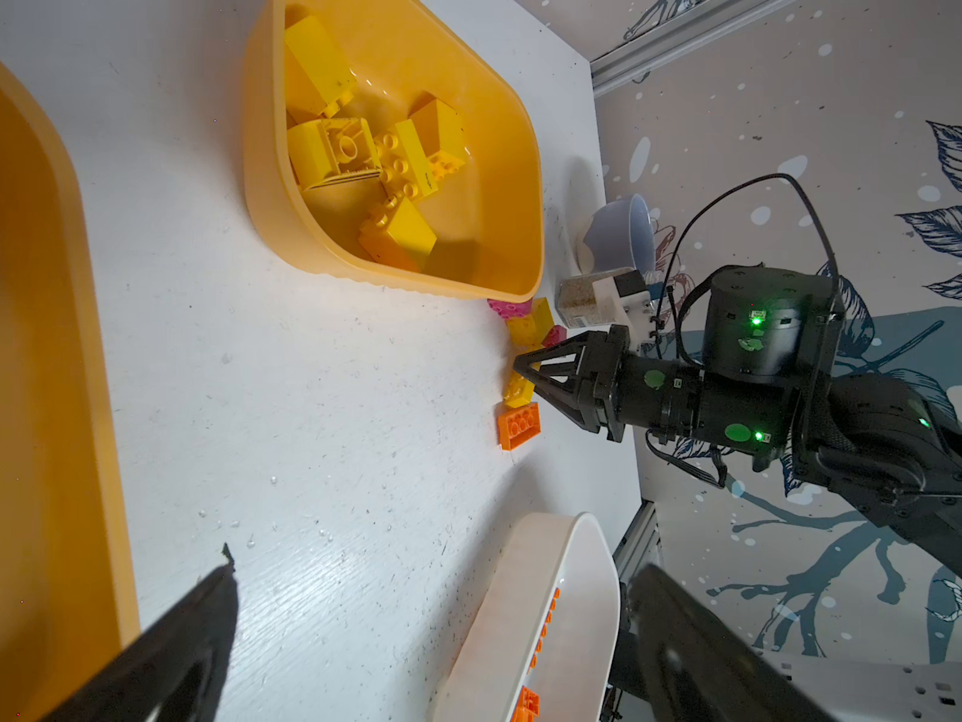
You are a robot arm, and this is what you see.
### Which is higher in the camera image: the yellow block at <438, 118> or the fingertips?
In the camera image, the yellow block at <438, 118> appears higher than the fingertips.

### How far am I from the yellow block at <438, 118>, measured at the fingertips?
About 30.0 cm straight-line.

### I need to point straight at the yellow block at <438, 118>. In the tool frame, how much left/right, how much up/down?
Shift 0.7 cm right and 9.7 cm up.

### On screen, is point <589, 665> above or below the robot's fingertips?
In the photo, point <589, 665> is below the robot's fingertips.

